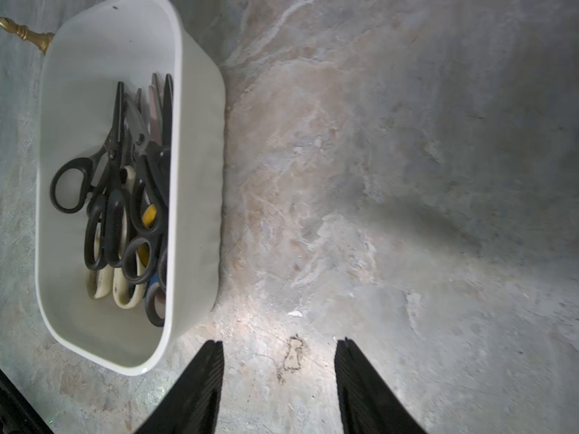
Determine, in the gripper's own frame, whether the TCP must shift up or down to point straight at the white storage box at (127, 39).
Up.
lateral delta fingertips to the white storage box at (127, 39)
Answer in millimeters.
130mm to the left.
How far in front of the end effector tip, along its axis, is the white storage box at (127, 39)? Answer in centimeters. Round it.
About 19cm.
